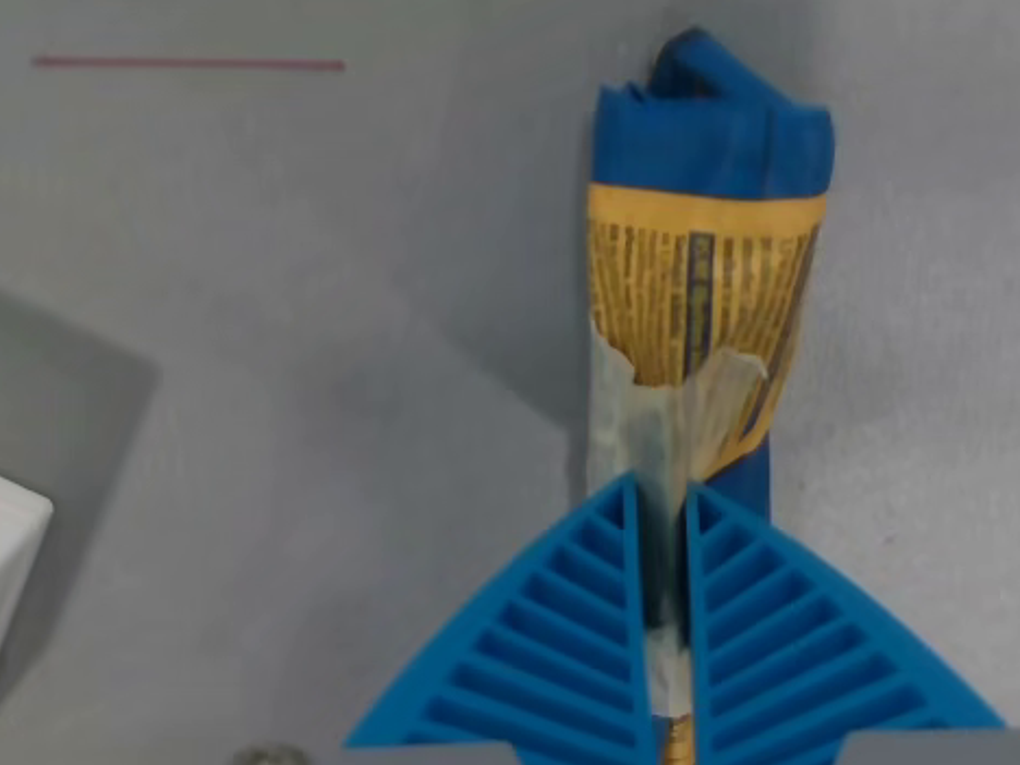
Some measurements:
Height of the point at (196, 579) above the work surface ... 0.0 cm
